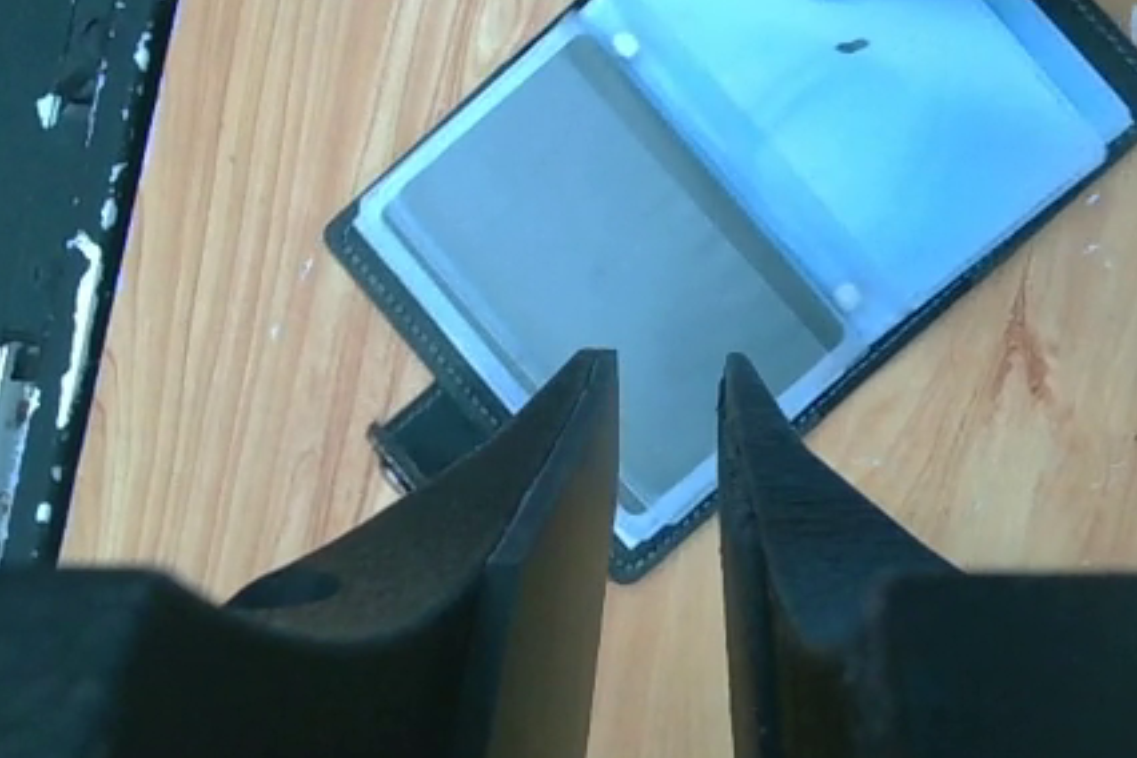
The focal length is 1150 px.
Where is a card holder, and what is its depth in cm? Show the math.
Pixel: (633, 198)
Opposite edges: (554, 21), (864, 375)
Apparent span = √((864 - 554)² + (375 - 21)²) = 471 px
Real span ≈ 10.0 cm
Distance from the camera = focal length · real span / apparent span = 1150 · 10.0 / 471 = 24.4 cm
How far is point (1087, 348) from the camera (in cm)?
24.6
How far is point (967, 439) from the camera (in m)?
0.247
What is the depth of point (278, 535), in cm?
25.9
